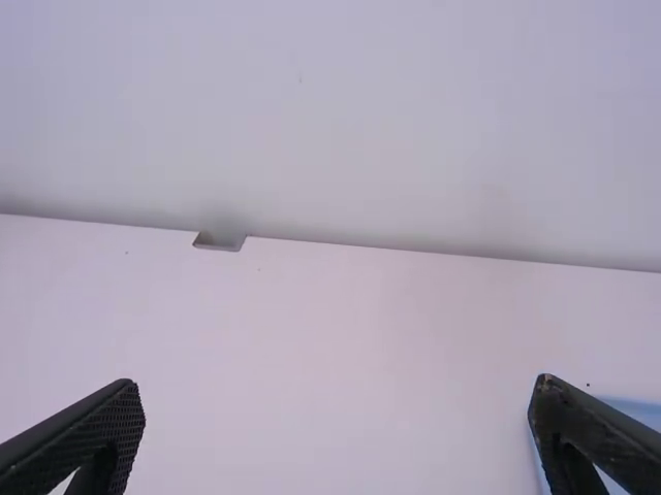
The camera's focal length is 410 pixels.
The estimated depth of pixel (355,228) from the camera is 52.6 cm.
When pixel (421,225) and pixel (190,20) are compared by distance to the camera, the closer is pixel (190,20).
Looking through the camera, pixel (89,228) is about 55.7 cm away.
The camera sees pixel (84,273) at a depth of 48.9 cm.
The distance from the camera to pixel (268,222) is 54.3 cm.
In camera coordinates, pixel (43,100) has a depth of 47.5 cm.
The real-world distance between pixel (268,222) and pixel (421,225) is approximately 20.1 cm.
